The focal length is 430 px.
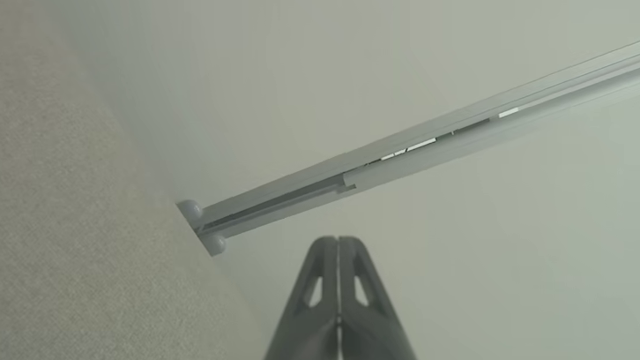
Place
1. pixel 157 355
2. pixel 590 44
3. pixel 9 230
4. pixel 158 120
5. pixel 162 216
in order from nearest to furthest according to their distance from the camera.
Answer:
1. pixel 9 230
2. pixel 157 355
3. pixel 162 216
4. pixel 590 44
5. pixel 158 120

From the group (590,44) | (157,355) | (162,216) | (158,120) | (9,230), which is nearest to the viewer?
(9,230)

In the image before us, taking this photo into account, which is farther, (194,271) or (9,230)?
(194,271)

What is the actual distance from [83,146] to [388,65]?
439mm

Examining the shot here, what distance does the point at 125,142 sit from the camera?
0.429 m

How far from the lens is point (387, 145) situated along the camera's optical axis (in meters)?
0.702

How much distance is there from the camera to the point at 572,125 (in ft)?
2.169

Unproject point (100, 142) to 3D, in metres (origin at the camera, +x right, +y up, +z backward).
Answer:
(-0.192, 0.032, -0.391)

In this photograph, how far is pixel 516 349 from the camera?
82.8cm

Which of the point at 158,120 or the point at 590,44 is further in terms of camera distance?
the point at 158,120

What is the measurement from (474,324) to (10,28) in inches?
32.40

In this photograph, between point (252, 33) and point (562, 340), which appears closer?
point (252, 33)

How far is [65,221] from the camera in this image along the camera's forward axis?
1.013 ft

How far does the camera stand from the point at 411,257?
777 mm

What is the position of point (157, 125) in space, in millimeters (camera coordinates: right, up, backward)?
(-262, 87, -723)

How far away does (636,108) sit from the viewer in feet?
2.103

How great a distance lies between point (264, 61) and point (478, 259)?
501 mm

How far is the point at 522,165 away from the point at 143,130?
62.3 cm

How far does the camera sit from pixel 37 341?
0.816 feet

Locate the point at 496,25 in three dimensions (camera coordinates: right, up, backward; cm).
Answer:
(25.4, 22.2, -61.9)

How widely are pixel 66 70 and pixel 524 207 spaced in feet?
2.210

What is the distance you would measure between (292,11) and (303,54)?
60mm

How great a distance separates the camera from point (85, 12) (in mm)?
666
